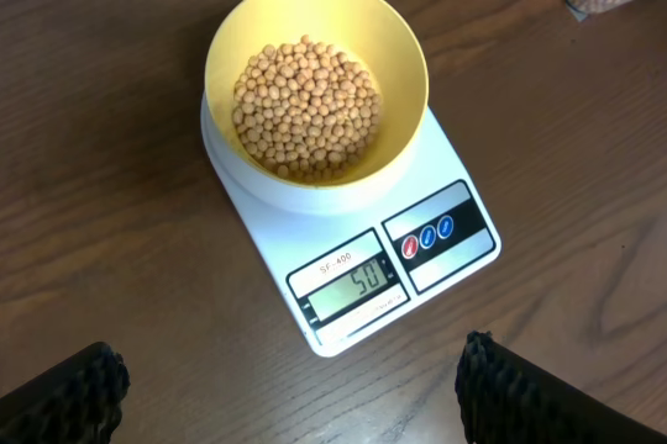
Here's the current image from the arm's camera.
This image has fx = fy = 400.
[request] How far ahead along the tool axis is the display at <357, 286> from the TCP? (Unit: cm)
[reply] 14.6 centimeters.
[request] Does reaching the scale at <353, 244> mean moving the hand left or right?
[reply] Easy: right.
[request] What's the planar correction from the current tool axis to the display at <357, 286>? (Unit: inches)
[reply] Move 1.7 inches to the right and 3.1 inches down.
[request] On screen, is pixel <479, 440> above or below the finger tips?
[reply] In the picture, pixel <479, 440> is below the finger tips.
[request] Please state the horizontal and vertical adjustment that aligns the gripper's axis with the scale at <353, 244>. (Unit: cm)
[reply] To center the scale at <353, 244> on the tool axis, the gripper moves 4.0 centimeters to the right and 5.6 centimeters down.
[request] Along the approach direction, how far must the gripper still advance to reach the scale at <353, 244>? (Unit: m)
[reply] About 0.159 meters, forward only.
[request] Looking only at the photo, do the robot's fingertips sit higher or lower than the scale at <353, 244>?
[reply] In the photo, the robot's fingertips appear lower than the scale at <353, 244>.
